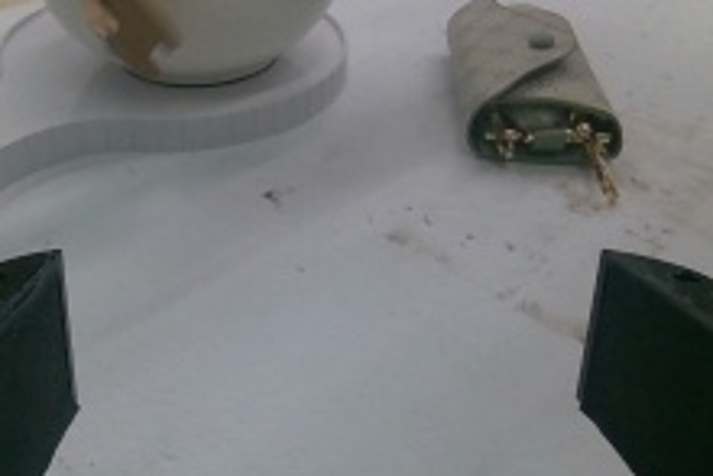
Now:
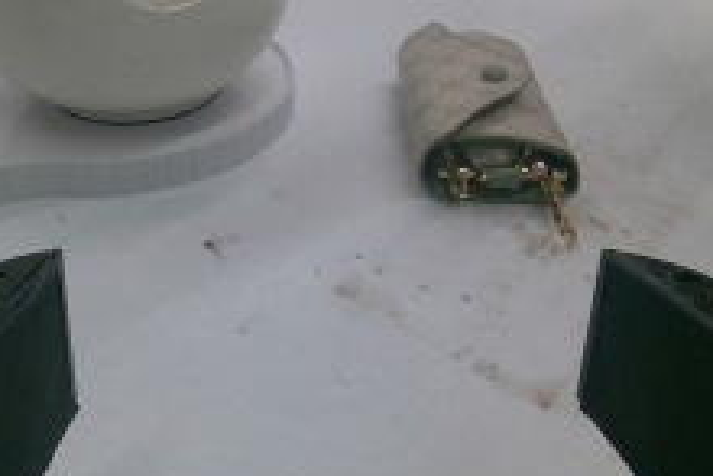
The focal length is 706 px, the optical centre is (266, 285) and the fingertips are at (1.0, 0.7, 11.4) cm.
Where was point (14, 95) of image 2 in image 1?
[87, 59]
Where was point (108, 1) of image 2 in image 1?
out of view
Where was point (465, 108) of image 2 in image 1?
[512, 73]
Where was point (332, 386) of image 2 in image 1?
[384, 319]
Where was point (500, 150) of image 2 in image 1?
[546, 113]
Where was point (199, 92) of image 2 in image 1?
[260, 57]
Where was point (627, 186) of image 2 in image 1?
[669, 150]
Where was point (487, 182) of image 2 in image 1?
[533, 143]
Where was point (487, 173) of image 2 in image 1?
[532, 134]
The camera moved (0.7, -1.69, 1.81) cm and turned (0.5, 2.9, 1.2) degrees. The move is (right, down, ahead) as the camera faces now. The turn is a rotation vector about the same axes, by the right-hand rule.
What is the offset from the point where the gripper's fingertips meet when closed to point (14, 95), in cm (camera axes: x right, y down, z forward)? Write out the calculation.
Match in image 1: (87, 59)
Lens distortion: small
Corrected for the turn = (87, 59) rotated by (-0.5, -2.9, -1.2) degrees = (44, 67)
Shift in x = 44 - 14 = 30 px
Pixels from centre = 44 - 266 = -222 px
Depth = (focal length * move right - pixels from centre * move ahead) / shift = (706 * 0.7 - (-222) * 1.81) / 30 = (494.2 - (-401.82)) / 30 = 896.02 / 30 = 29.9 cm
Right of the camera = (x - centre x) * depth / focal length = (14 - 266) * 29.9 / 706 = -10.7 cm
Down from the camera = (y - centre y) * depth / focal length = (95 - 285) * 29.9 / 706 = -8.0 cm
From the fingertips = (right, down, depth) - fingertips = (-10.7, -8.0, 29.9) - (1.0, 0.7, 11.4) = (-11.7, -8.7, 18.5) cm
Would the fingertips close on that exact spot? no
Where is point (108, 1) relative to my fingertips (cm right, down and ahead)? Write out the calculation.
Match in image 1: out of view, so can't triangulate
Estimated depth: about 22.5 cm
Right of the camera = (x - centre x) * depth / focal length = (108 - 266) * 22.5 / 706 = -5.0 cm
Down from the camera = (y - centre y) * depth / focal length = (1 - 285) * 22.5 / 706 = -9.1 cm
From the fingertips = (right, down, depth) - fingertips = (-5.0, -9.1, 22.5) - (1.0, 0.7, 11.4) = (-6.0, -9.8, 11.1) cm
Would the fingertips close on that exact spot? no
